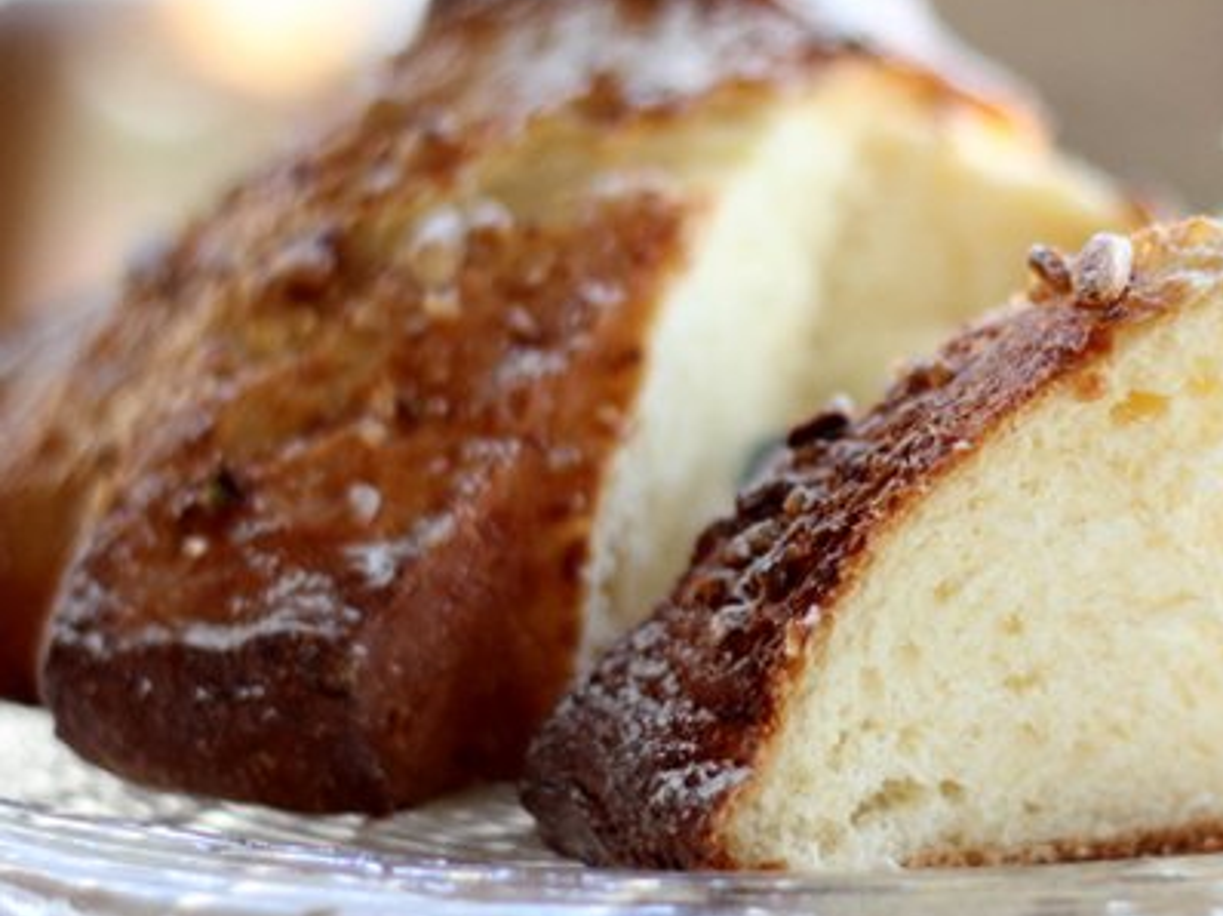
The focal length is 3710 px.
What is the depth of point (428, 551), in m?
0.467
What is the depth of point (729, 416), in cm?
52.1
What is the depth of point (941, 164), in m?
0.547
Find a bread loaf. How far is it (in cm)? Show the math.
Position in the image: (508, 355)
Edges: (56, 714), (923, 13)
Span in the image = √((923 - 56)² + (714 - 13)²) = 1115 px
Real span ≈ 15.0 cm
Depth = focal length · real span / span in the image = 3710 · 15.0 / 1115 = 49.9 cm
